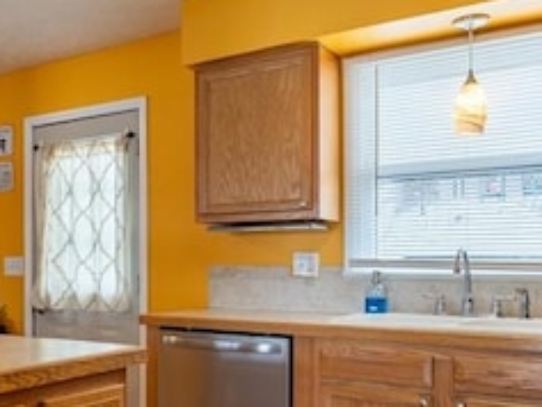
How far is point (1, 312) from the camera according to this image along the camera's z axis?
4.21m

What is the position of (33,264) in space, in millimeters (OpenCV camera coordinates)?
(-1543, 390, 4122)

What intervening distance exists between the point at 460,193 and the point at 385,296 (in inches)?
21.3

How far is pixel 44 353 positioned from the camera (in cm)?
158

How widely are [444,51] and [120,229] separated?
1.91m

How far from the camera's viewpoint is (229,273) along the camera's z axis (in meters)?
3.52

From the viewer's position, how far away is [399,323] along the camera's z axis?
9.04 feet

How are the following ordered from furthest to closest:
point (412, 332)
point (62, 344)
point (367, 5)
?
1. point (367, 5)
2. point (412, 332)
3. point (62, 344)

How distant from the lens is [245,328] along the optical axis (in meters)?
2.78

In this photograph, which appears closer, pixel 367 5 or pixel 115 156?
pixel 367 5

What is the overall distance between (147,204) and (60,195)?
701 mm

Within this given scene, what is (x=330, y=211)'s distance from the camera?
3.23 metres

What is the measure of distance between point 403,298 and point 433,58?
1.06m

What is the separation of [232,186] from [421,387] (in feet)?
4.01

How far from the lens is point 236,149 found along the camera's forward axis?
321 cm

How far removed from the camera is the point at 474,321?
277 centimetres

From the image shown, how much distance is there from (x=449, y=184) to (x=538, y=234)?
1.31ft

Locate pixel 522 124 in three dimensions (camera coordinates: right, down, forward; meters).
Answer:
(0.97, -0.30, 3.12)

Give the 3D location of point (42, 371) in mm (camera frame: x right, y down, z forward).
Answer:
(-512, 378, 1412)

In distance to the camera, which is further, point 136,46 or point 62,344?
point 136,46

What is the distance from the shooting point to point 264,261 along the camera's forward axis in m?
3.46

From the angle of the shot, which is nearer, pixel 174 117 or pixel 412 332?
pixel 412 332

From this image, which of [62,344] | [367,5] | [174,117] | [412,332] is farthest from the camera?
[174,117]
